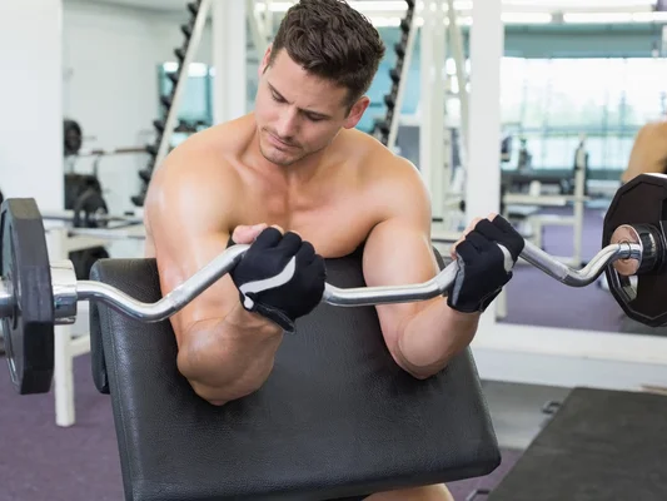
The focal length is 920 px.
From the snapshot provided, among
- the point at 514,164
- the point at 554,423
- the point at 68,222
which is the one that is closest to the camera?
the point at 554,423

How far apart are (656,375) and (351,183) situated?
2.77 m

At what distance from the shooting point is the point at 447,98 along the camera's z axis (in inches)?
209

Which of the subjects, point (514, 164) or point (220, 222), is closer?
point (220, 222)

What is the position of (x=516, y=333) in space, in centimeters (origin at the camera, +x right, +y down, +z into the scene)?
(86, 39, 433)

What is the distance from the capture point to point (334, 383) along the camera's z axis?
5.10 feet

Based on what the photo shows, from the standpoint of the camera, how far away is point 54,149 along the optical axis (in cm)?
505

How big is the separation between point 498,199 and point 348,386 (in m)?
2.80

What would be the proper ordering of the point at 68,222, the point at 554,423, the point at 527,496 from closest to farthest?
1. the point at 527,496
2. the point at 554,423
3. the point at 68,222

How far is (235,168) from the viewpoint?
5.28ft

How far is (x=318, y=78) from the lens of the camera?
4.80 ft

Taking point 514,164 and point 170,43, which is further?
point 514,164

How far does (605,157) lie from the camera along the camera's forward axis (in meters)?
10.7

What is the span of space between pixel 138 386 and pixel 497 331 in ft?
10.2

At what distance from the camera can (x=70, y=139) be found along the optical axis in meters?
5.22

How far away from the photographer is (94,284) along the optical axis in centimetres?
108

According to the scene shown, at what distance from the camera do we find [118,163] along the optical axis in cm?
557

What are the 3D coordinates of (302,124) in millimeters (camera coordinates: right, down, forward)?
(-51, -206, 1504)

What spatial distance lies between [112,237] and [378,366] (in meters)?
2.47

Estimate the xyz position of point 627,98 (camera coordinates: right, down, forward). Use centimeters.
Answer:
(268, -139, 837)

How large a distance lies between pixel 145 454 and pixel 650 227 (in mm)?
855

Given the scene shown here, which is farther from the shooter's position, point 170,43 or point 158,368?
point 170,43

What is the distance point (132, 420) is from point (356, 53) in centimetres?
68
